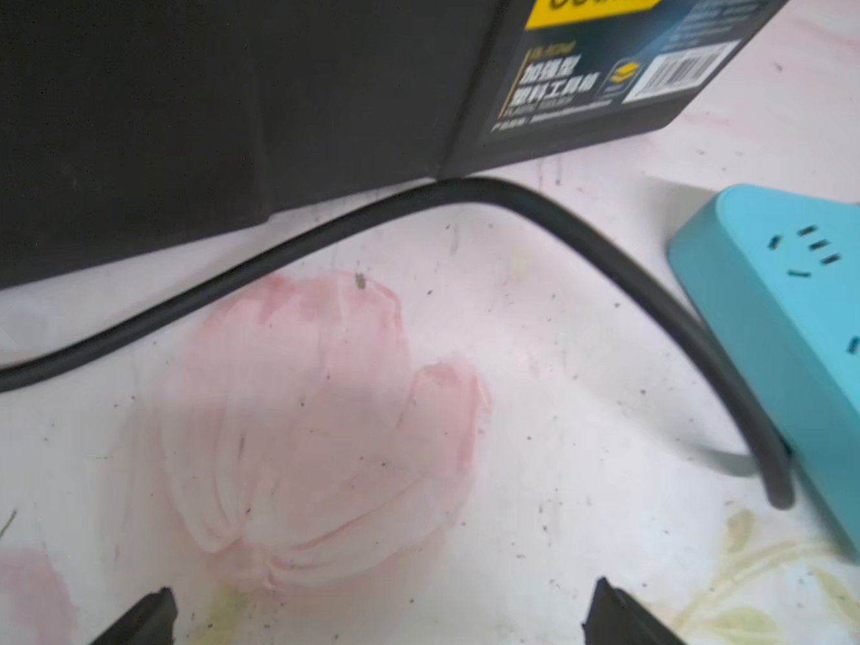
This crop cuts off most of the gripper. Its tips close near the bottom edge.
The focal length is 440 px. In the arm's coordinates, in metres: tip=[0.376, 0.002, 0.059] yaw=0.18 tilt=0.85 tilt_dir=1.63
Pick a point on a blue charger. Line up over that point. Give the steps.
Blue charger: pixel (859, 321)
Spot straight below the gripper: (363, 598)
Error right in the picture ≈ 0.167 m
Error up in the picture ≈ 0.082 m
Picture right, in the arm's axes = (cos(yaw), sin(yaw)) = (cos(0.18), sin(0.18)) = (0.984, 0.179)
Picture up, in the arm's axes = (-sin(yaw), cos(yaw)) = (-0.179, 0.984)
Move = error right × picture right + error up × picture up = 0.167 × (0.984, 0.179) + 0.082 × (-0.179, 0.984) = (0.150, 0.111) m
Goal = tip + move = (0.376, 0.002) + (0.150, 0.111) = (0.526, 0.113) m
Distance to move = √(0.150² + 0.111²) = 0.187 m
Already lined up (within 0.02 m)? 0.187 ≥ 0.02, so no
